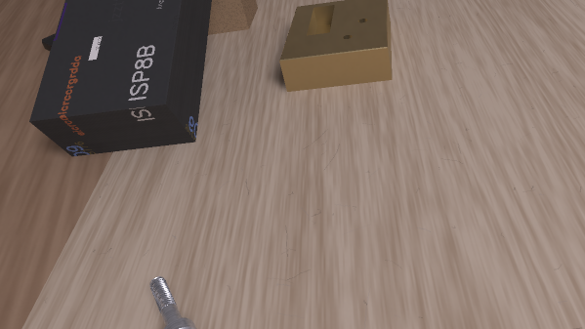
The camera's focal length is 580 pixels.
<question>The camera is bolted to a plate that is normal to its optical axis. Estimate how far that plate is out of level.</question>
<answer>54 deg</answer>
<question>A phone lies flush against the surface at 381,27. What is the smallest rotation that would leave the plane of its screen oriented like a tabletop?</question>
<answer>1 deg</answer>
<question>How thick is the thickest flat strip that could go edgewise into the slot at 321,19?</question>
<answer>1.4 cm</answer>
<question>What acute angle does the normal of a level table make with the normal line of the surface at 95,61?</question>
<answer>25 deg</answer>
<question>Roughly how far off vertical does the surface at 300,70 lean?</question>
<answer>0 deg</answer>
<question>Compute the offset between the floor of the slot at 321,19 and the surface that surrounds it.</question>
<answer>1.3 cm</answer>
